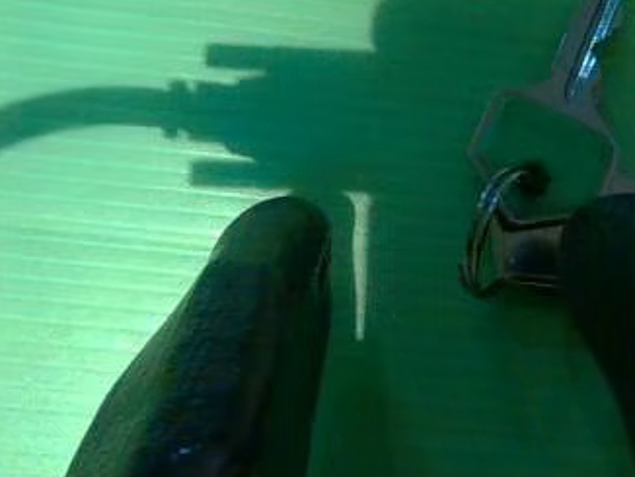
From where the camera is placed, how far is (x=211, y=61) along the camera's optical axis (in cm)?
12.0

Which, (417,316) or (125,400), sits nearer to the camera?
(125,400)

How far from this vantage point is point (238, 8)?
12.1cm

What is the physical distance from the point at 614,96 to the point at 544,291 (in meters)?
0.033

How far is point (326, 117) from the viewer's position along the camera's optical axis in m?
0.118

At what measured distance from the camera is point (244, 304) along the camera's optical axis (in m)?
0.077

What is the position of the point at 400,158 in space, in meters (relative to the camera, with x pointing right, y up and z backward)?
(0.013, 0.012, -0.116)

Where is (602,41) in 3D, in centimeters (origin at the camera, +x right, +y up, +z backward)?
(4.4, 3.0, -11.5)

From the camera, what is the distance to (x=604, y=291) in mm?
91

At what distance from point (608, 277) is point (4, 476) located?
85 mm

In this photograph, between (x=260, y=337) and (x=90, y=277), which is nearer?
(x=260, y=337)

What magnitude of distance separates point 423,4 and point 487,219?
0.036m

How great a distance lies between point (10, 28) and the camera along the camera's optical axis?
0.398 feet

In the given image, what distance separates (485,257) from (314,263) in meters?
0.025

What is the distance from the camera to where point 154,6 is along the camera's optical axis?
0.397 ft

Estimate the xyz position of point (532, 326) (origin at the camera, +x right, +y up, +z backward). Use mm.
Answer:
(31, -13, -110)

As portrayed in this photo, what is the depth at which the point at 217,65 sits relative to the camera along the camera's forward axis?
12.0 centimetres

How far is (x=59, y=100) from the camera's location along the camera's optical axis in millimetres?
120

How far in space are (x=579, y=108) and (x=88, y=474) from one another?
8.2 centimetres

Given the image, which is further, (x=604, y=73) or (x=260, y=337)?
(x=604, y=73)

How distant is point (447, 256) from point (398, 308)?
1.0 cm
